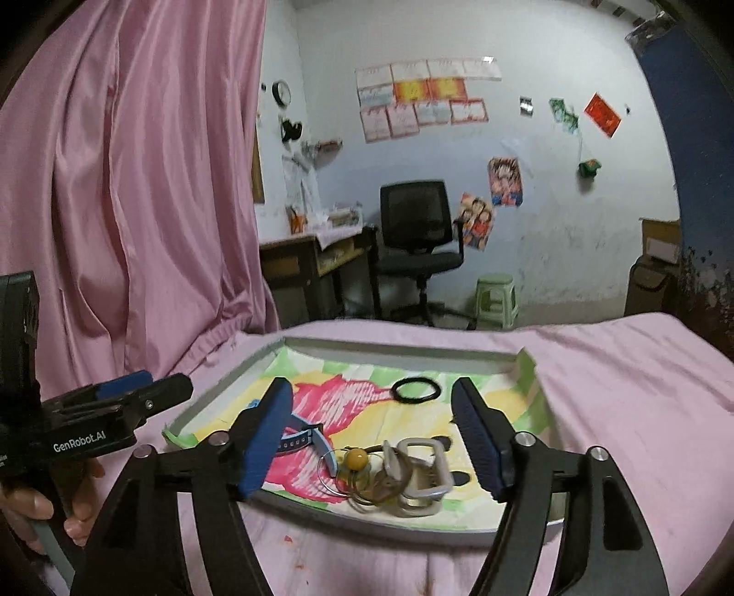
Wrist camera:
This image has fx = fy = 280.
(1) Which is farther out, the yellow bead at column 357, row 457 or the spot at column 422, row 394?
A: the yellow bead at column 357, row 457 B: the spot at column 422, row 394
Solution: B
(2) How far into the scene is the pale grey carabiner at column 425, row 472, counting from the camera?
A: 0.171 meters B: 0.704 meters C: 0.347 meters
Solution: A
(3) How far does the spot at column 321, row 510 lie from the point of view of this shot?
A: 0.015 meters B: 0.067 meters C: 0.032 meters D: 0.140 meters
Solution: D
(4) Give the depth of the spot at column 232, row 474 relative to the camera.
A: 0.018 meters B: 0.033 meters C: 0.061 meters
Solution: C
